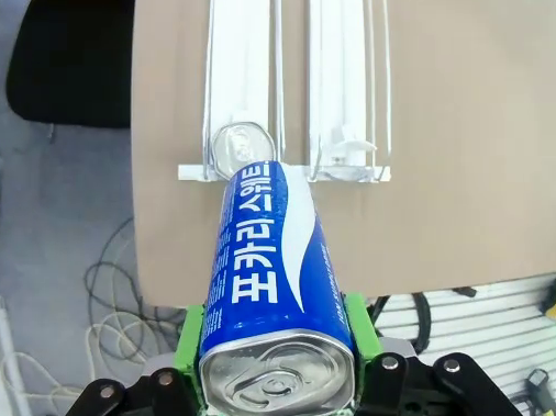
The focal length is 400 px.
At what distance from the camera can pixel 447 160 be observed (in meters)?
0.481

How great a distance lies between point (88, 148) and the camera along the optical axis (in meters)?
1.302

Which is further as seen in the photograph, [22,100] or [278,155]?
[22,100]

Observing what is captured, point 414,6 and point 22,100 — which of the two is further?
point 22,100

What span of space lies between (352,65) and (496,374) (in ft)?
2.206

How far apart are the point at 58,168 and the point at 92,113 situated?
20.66 inches

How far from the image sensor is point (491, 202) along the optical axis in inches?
19.49

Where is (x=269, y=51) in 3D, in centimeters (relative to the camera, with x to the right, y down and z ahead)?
(-0.9, -18.4, 44.0)

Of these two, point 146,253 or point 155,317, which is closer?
point 146,253

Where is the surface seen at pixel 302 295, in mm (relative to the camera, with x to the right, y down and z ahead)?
(8, 26, 117)

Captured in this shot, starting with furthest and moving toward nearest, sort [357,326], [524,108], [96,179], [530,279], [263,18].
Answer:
[96,179] → [530,279] → [524,108] → [263,18] → [357,326]

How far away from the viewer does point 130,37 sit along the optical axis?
0.878 metres

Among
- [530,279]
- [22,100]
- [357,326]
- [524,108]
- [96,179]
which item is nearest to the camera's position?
[357,326]

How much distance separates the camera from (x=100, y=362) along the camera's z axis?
1.366 m

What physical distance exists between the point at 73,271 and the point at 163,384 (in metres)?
1.445

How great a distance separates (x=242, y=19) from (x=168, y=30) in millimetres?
88

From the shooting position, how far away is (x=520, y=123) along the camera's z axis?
1.605ft

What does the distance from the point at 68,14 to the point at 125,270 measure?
887mm

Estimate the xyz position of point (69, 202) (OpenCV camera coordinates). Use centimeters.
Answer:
(-75.6, -2.1, 131.0)

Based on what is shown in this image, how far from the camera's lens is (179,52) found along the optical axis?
0.431 metres

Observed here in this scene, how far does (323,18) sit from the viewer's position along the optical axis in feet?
1.445

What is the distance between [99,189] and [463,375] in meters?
1.408

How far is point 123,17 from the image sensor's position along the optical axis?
0.870 meters
